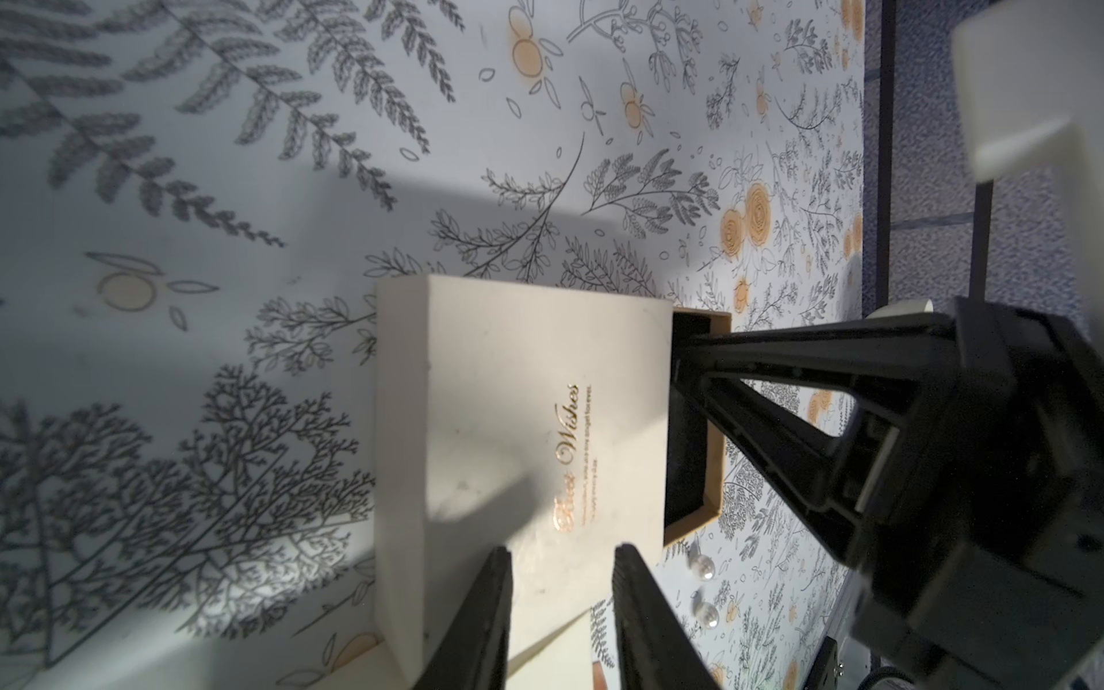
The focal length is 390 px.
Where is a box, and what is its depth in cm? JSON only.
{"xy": [523, 377], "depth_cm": 9.8}
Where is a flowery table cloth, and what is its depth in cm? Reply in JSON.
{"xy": [250, 156], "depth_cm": 8.8}
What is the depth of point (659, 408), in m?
0.139
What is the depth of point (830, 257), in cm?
37.8
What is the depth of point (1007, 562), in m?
0.075
